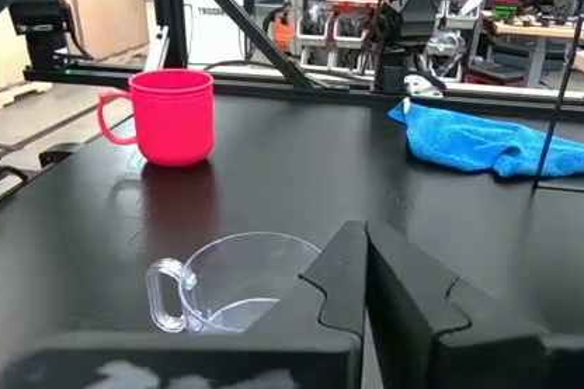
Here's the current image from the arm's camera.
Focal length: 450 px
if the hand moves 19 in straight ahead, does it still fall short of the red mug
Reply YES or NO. NO.
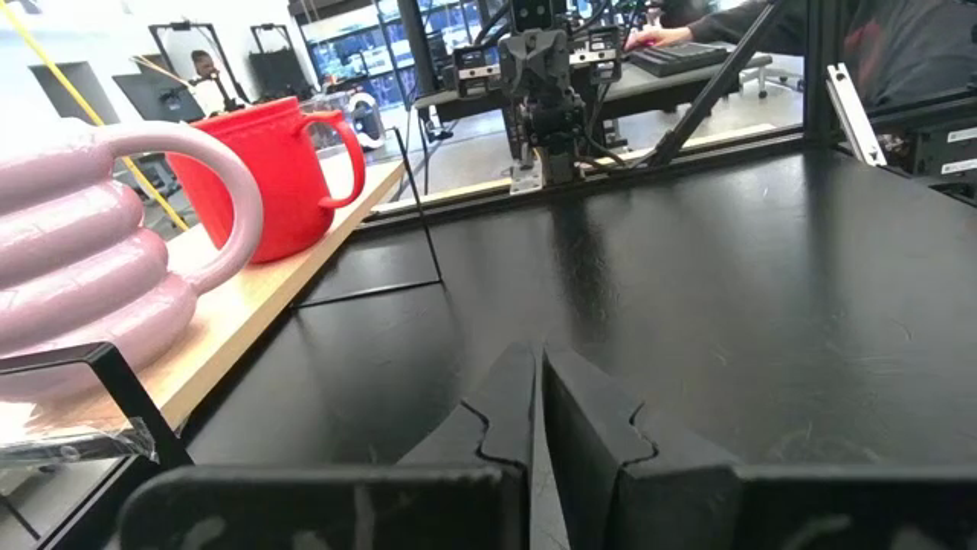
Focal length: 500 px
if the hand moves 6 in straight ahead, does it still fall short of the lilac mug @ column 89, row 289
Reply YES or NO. NO.
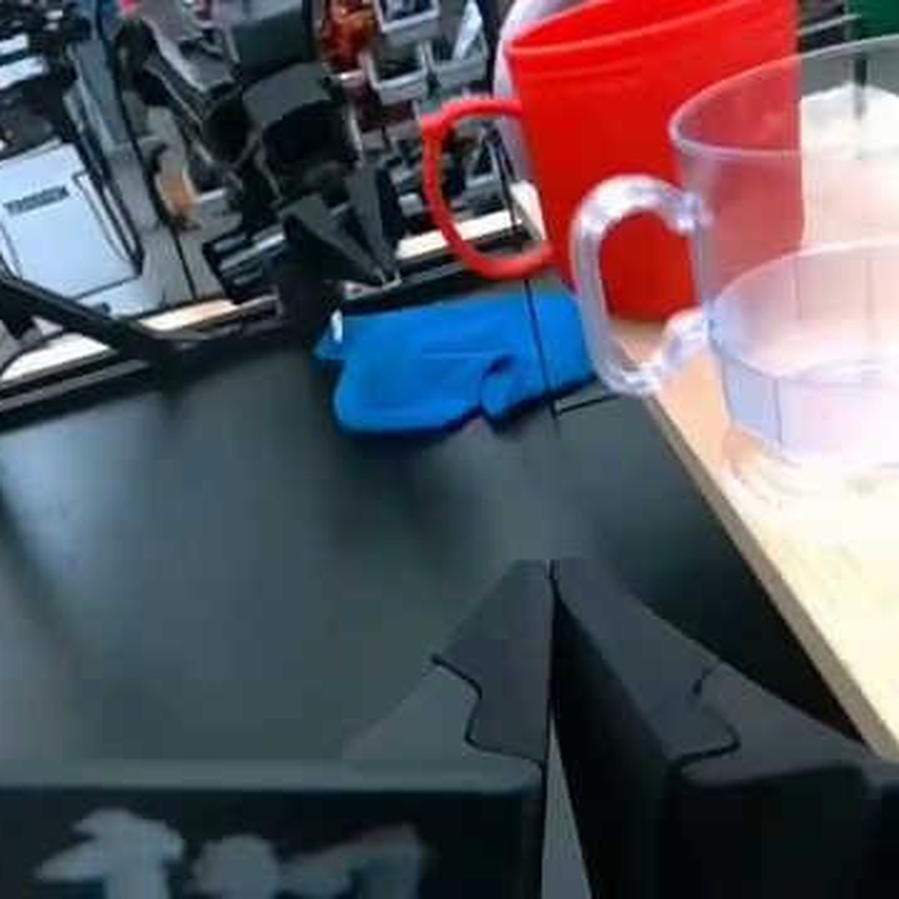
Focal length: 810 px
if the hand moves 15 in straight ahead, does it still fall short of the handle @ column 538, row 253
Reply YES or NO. NO.
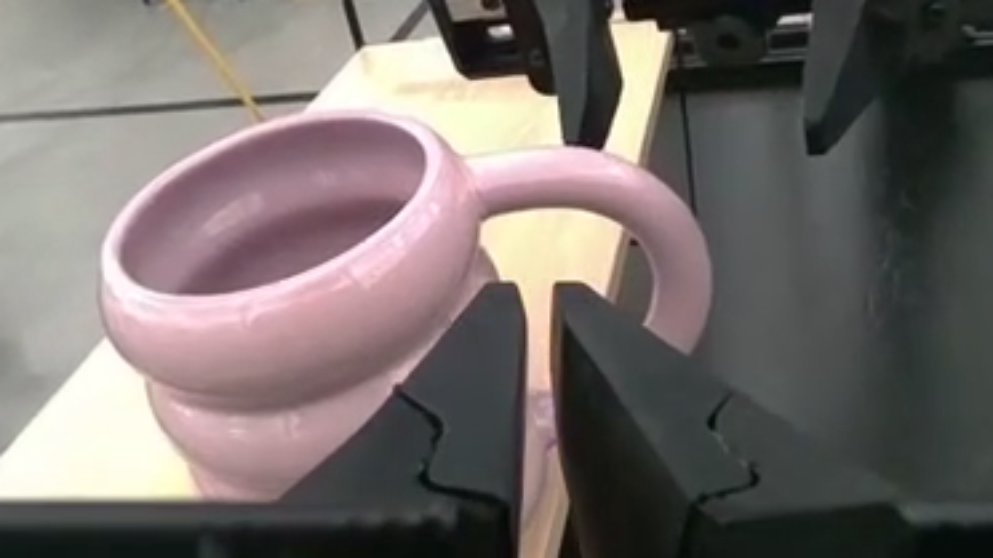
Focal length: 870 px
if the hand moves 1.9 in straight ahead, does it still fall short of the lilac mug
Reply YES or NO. YES.
